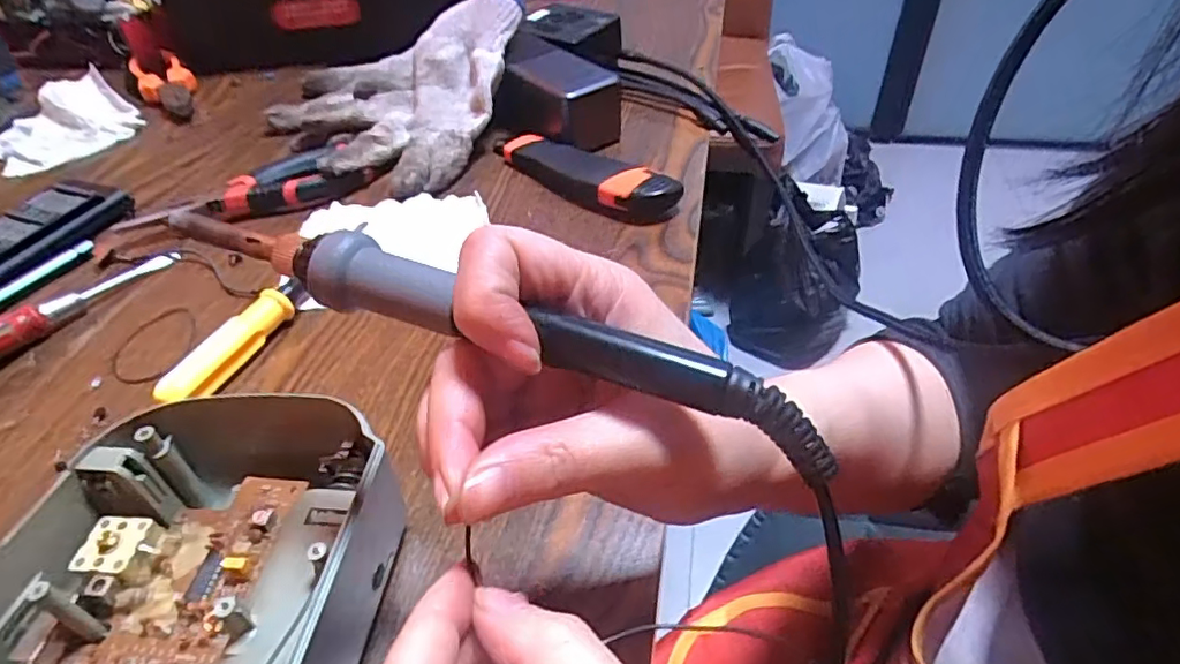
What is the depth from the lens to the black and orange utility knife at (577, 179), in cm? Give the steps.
Edges: (493, 149), (678, 203)
Actual size across the line of sight ≈ 13.4 cm
Size in pixels = sqrt((678 - 493)^2 + (203 - 149)^2) = 193 px
Focal length ≈ 670 px
Depth = focal length * actual size / size in pixels = 670 * 13.4 / 193 = 46.5 cm
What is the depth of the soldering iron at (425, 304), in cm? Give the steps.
Edges: (161, 213), (833, 458)
Actual size across the line of sight ≈ 19.4 cm
Size in pixels = sqrt((833 - 161)^2 + (458 - 213)^2) = 715 px
Depth = focal length * actual size / size in pixels = 670 * 19.4 / 715 = 18.2 cm
